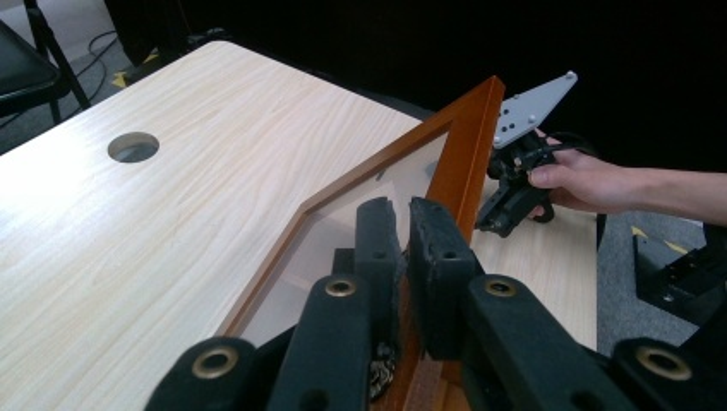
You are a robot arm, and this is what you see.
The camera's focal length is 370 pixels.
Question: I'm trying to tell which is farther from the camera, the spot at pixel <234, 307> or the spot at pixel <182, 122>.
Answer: The spot at pixel <182, 122>

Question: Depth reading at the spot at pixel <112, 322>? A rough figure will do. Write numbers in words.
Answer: Twenty-nine centimetres

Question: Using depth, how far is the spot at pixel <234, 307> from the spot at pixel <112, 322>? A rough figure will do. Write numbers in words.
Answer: Nine centimetres

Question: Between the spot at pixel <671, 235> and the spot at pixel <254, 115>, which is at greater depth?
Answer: The spot at pixel <671, 235>

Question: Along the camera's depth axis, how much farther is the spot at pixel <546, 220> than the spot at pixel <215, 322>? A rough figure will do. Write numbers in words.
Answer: Fourteen centimetres

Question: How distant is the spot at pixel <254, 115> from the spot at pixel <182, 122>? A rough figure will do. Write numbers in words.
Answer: Eight centimetres

